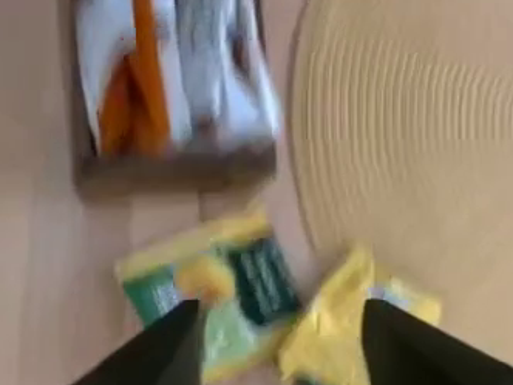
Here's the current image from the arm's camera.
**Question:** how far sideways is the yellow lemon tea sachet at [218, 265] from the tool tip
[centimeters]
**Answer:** 2.3 left

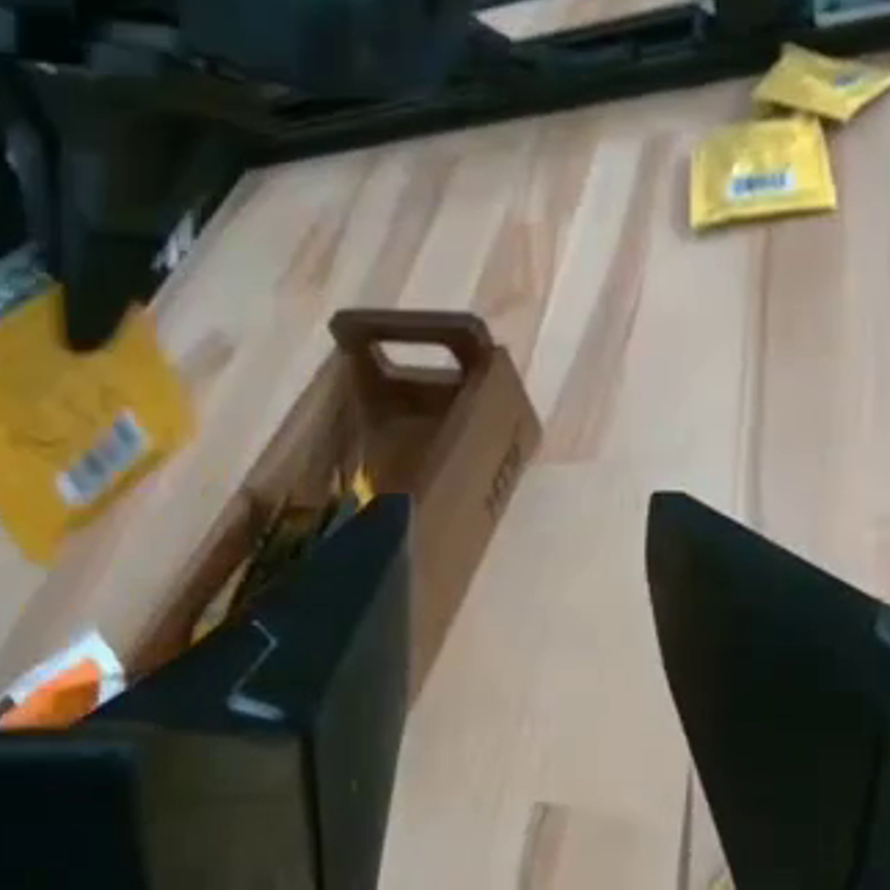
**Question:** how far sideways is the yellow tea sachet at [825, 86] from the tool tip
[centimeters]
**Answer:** 17.0 right

